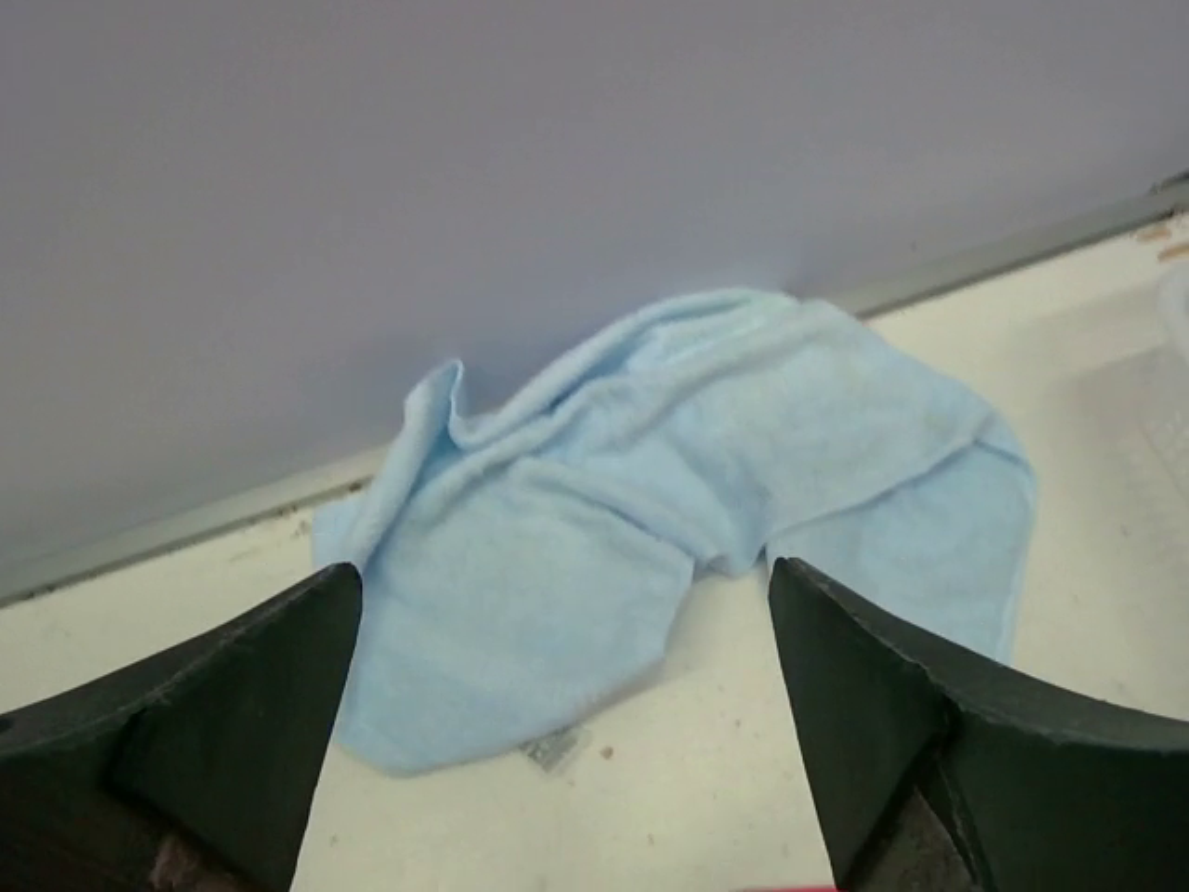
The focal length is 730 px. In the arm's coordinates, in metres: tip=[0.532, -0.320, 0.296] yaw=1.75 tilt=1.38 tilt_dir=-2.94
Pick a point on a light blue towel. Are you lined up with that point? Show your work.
Light blue towel: at (530, 539)
Where the gripper would land, going straight down: (640, 759)
Offset right in the picture ~ -0.063 m
Offset up in the picture ~ 0.125 m
Picture right, in the arm's axes = (cos(yaw), sin(yaw)) = (cos(1.75), sin(1.75)) = (-0.178, 0.984)
Picture up, in the arm's axes = (-sin(yaw), cos(yaw)) = (-0.984, -0.178)
Move = offset right * picture right + offset up * picture up = -0.063 * (-0.178, 0.984) + 0.125 * (-0.984, -0.178) = (-0.112, -0.084) m
Target = tip + move = (0.532, -0.320) + (-0.112, -0.084) = (0.420, -0.404) m
Distance to move = sqrt((-0.112)**2 + (-0.084)**2) = 0.140 m
Lined up (within 0.02 m)? 0.140 >= 0.02, so no
